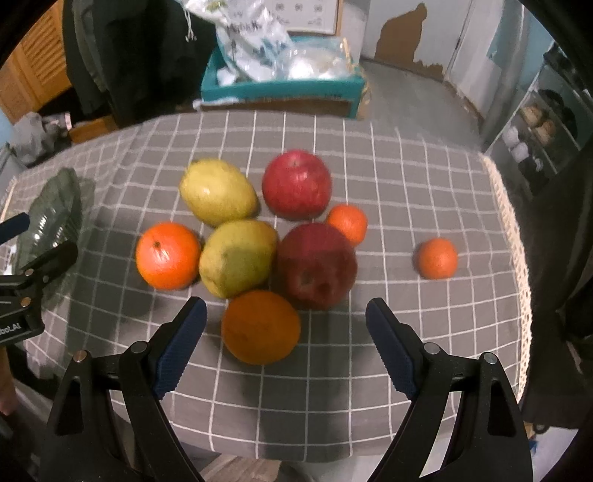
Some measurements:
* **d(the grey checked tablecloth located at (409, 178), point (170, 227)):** 28.9 cm.
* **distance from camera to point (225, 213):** 20.1 cm.
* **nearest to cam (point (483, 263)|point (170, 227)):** Point (170, 227).
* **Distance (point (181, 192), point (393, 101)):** 117.1 cm.
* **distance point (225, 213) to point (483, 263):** 31.2 cm.
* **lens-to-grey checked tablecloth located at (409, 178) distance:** 27.4 cm.
